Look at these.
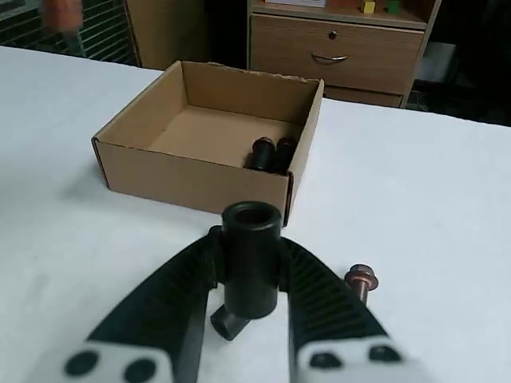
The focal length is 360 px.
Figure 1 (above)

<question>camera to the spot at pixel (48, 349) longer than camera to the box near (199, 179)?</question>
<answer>Nope</answer>
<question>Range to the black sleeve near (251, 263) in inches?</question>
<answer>4.8</answer>
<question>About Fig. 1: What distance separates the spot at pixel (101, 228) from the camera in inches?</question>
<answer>10.2</answer>
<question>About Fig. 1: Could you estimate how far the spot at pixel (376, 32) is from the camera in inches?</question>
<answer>35.4</answer>
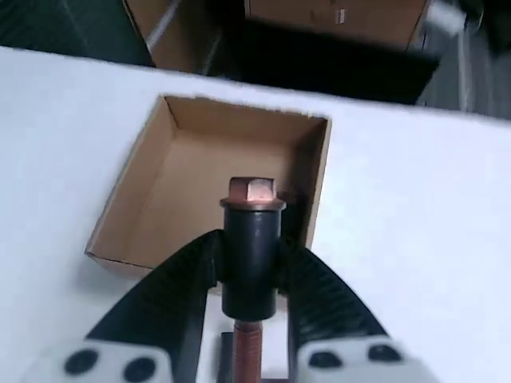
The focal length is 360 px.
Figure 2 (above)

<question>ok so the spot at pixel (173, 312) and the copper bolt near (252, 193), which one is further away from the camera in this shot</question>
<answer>copper bolt near (252, 193)</answer>
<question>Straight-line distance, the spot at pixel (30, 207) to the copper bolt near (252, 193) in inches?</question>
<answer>11.2</answer>
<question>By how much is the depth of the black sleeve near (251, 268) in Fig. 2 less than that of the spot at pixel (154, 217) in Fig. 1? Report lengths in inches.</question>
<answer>5.6</answer>
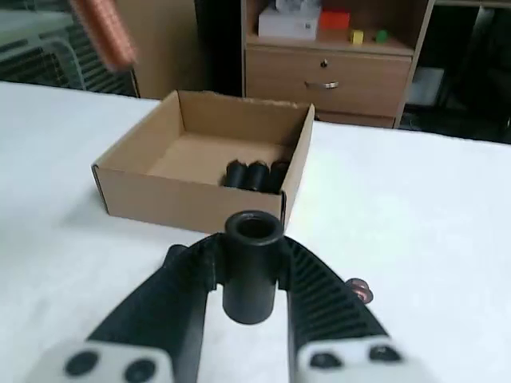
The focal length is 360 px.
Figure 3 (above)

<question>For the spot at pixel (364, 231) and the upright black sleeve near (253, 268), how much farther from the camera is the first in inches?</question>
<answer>6.2</answer>
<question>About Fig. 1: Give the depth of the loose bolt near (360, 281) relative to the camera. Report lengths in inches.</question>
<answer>8.4</answer>
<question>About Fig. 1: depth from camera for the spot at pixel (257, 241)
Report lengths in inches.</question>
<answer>4.6</answer>
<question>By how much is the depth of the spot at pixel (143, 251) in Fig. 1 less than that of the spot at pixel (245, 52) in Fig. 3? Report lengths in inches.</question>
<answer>30.1</answer>
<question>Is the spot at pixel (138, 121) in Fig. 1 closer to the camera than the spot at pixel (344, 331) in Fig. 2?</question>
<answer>Nope</answer>
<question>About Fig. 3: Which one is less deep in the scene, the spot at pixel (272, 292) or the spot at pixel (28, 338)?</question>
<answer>spot at pixel (272, 292)</answer>
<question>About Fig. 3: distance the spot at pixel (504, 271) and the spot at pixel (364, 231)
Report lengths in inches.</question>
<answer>3.7</answer>
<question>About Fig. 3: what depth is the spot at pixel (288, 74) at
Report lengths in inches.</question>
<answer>39.8</answer>
